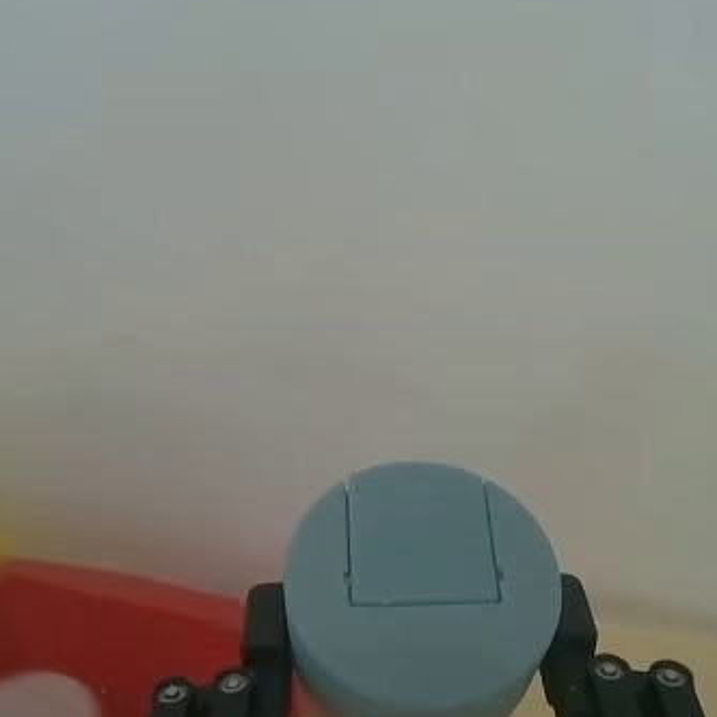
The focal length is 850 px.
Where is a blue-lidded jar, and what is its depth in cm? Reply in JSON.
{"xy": [424, 575], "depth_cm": 15.1}
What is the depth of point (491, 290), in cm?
28.0
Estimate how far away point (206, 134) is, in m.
0.28
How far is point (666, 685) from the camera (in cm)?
14.6
